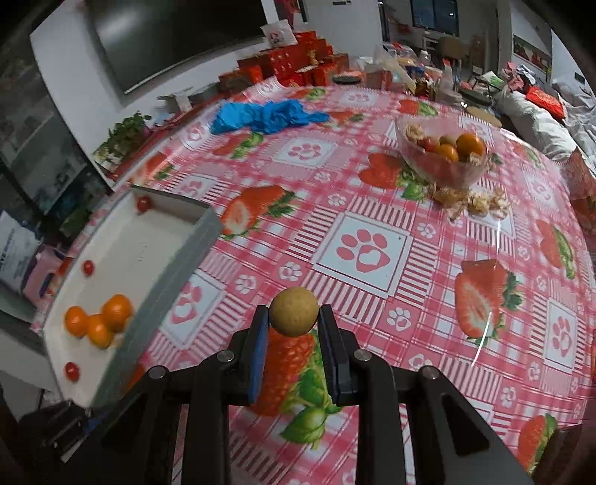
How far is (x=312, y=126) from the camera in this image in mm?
342

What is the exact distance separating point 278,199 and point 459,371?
244mm

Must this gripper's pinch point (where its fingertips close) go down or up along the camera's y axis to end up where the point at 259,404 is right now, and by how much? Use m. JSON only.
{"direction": "down", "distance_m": 0.072}

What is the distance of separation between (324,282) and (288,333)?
0.076m

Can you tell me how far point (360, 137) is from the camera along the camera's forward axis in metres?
0.299

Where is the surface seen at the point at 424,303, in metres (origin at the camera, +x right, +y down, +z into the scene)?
(0.105, 0.038, 0.157)

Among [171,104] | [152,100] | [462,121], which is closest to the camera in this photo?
[462,121]

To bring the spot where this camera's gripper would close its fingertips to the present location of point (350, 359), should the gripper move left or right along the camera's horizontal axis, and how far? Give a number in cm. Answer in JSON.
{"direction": "right", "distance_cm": 2.2}

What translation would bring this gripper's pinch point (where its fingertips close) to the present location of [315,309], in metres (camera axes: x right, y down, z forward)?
(0.012, -0.007, -0.008)

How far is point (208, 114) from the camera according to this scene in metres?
0.386

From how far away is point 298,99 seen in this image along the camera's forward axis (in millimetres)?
432

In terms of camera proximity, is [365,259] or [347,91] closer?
[365,259]

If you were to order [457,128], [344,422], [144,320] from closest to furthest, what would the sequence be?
1. [344,422]
2. [144,320]
3. [457,128]

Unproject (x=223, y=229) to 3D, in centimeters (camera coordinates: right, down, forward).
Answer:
(-7.5, -2.8, 24.3)

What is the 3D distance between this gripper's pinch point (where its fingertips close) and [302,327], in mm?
13

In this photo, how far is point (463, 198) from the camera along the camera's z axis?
19.0 centimetres

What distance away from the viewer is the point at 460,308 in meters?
0.146

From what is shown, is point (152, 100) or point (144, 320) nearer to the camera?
point (144, 320)

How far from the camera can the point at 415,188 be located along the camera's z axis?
0.739 ft

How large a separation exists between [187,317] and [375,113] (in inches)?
17.11

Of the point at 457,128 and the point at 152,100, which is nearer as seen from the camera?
the point at 457,128

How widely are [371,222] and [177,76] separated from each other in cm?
212.6

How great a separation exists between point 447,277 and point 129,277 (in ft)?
1.112

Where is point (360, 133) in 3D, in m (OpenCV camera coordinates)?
(0.107, -0.189, 0.308)

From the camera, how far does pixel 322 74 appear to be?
171.4 cm

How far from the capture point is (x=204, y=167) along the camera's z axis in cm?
33.1

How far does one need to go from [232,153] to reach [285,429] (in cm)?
36.5
